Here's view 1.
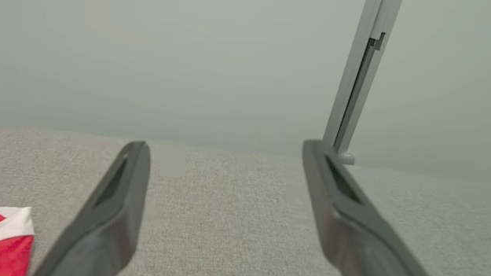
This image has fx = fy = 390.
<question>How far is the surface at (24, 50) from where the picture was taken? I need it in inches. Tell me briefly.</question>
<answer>Maybe 26.2 in.</answer>
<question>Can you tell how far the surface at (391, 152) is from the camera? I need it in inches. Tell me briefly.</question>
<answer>That's 33.7 in.</answer>
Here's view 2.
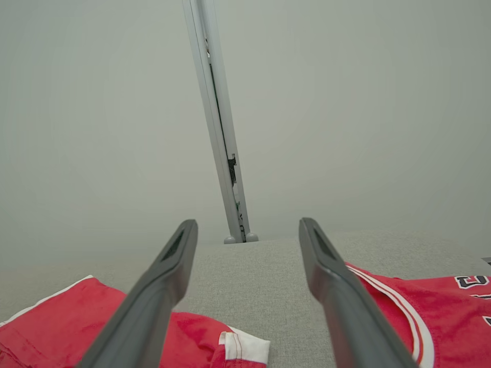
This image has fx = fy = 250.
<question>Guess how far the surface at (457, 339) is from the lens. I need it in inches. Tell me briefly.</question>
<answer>Roughly 8.5 in.</answer>
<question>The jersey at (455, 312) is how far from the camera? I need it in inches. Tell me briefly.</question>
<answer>Roughly 9.3 in from the viewpoint.</answer>
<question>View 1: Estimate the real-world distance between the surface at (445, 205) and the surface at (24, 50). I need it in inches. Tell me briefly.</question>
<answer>That's roughly 27.8 in.</answer>
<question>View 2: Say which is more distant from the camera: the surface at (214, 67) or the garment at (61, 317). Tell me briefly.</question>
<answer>The surface at (214, 67) is farther.</answer>
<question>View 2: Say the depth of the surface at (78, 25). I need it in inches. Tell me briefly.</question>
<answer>Around 26.0 in.</answer>
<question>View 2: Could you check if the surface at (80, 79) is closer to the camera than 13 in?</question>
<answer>no</answer>
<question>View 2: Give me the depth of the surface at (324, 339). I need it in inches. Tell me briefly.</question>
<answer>About 10.1 in.</answer>
